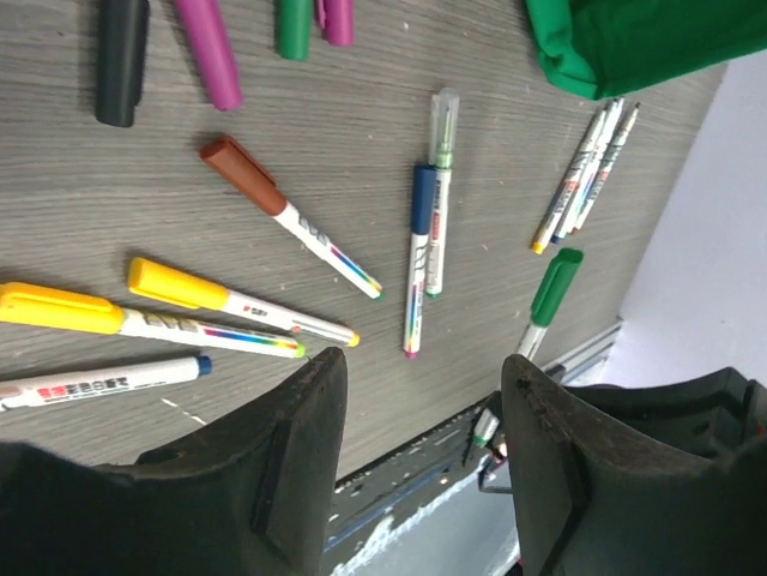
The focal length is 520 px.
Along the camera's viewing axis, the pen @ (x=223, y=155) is 19 cm out.
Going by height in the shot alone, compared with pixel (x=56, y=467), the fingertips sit higher.
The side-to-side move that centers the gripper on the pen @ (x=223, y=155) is 7 cm left.
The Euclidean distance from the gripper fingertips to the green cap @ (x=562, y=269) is 11 cm.
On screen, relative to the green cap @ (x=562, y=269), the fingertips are lower.
